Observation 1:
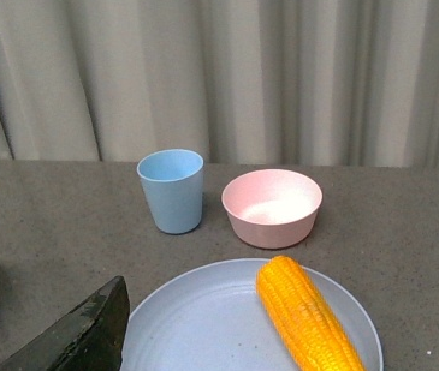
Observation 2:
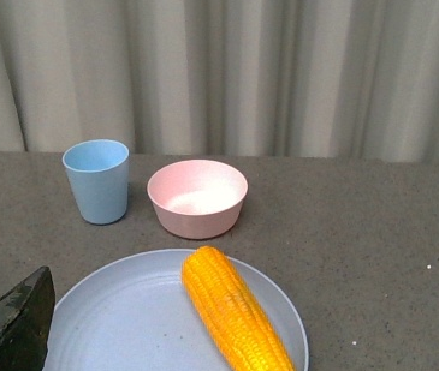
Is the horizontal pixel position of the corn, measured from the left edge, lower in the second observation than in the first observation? Yes.
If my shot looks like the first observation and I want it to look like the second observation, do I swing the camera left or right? Right.
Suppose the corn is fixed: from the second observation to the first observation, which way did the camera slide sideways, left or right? Left.
